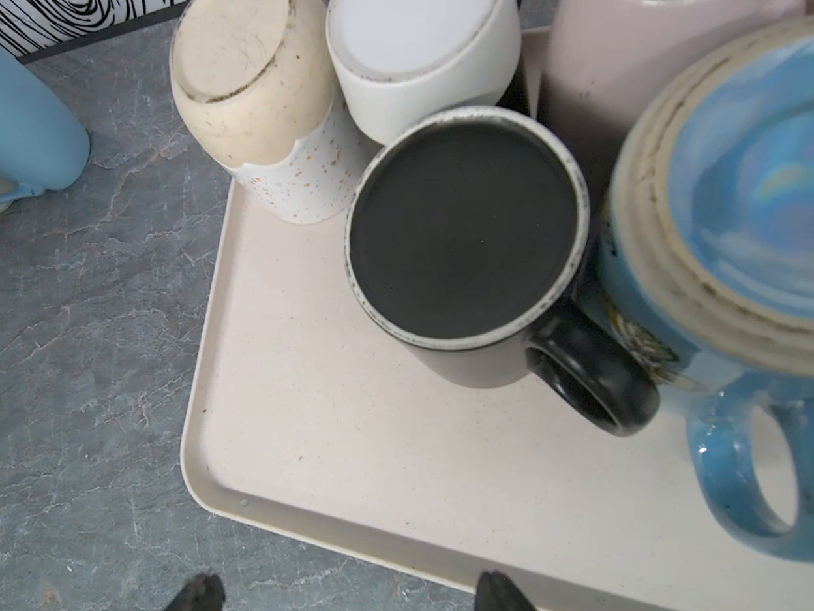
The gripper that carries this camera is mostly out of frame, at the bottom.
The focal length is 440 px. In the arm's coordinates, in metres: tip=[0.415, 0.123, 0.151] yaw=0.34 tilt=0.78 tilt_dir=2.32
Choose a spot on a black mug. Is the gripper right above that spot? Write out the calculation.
Black mug: at (466, 234)
Spot straight below the gripper: (445, 516)
Error right in the image ≈ 0.028 m
Error up in the image ≈ 0.093 m
Image right, in the arm's axes = (cos(yaw), sin(yaw)) = (cos(0.34), sin(0.34)) = (0.943, 0.333)
Image up, in the arm's axes = (-sin(yaw), cos(yaw)) = (-0.333, 0.943)
Move = error right * image right + error up * image up = 0.028 * (0.943, 0.333) + 0.093 * (-0.333, 0.943) = (-0.005, 0.097) m
Goal = tip + move = (0.415, 0.123) + (-0.005, 0.097) = (0.410, 0.220) m
Distance to move = sqrt((-0.005)^2 + 0.097^2) = 0.097 m
Lined up (within 0.02 m)? 0.097 >= 0.02, so no
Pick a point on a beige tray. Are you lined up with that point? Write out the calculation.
Beige tray: at (346, 431)
Spot straight below the gripper: (445, 516)
Error right in the image ≈ -0.052 m
Error up in the image ≈ 0.041 m
Image right, in the arm's axes = (cos(yaw), sin(yaw)) = (cos(0.34), sin(0.34)) = (0.943, 0.333)
Image up, in the arm's axes = (-sin(yaw), cos(yaw)) = (-0.333, 0.943)
Move = error right * image right + error up * image up = -0.052 * (0.943, 0.333) + 0.041 * (-0.333, 0.943) = (-0.063, 0.021) m
Goal = tip + move = (0.415, 0.123) + (-0.063, 0.021) = (0.352, 0.144) m
Distance to move = sqrt((-0.063)^2 + 0.021^2) = 0.066 m
Lined up (within 0.02 m)? 0.066 >= 0.02, so no
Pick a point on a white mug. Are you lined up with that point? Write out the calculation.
White mug: at (421, 37)
Spot straight below the gripper: (445, 516)
Error right in the image ≈ 0.018 m (measured in the arm's xy plane; from this camera angle, the point appears left of the landing spot)
Error up in the image ≈ 0.162 m
Image right, in the arm's axes = (cos(yaw), sin(yaw)) = (cos(0.34), sin(0.34)) = (0.943, 0.333)
Image up, in the arm's axes = (-sin(yaw), cos(yaw)) = (-0.333, 0.943)
Move = error right * image right + error up * image up = 0.018 * (0.943, 0.333) + 0.162 * (-0.333, 0.943) = (-0.037, 0.159) m
Goal = tip + move = (0.415, 0.123) + (-0.037, 0.159) = (0.378, 0.282) m
Distance to move = sqrt((-0.037)^2 + 0.159^2) = 0.163 m
Lined up (within 0.02 m)? 0.163 >= 0.02, so no
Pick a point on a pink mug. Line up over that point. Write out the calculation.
Pink mug: at (644, 44)
Spot straight below the gripper: (445, 516)
Error right in the image ≈ 0.085 m
Error up in the image ≈ 0.144 m
Image right, in the arm's axes = (cos(yaw), sin(yaw)) = (cos(0.34), sin(0.34)) = (0.943, 0.333)
Image up, in the arm's axes = (-sin(yaw), cos(yaw)) = (-0.333, 0.943)
Move = error right * image right + error up * image up = 0.085 * (0.943, 0.333) + 0.144 * (-0.333, 0.943) = (0.032, 0.164) m
Goal = tip + move = (0.415, 0.123) + (0.032, 0.164) = (0.447, 0.287) m
Distance to move = sqrt(0.032^2 + 0.164^2) = 0.167 m
Lined up already (within 0.02 m)? 0.167 >= 0.02, so no
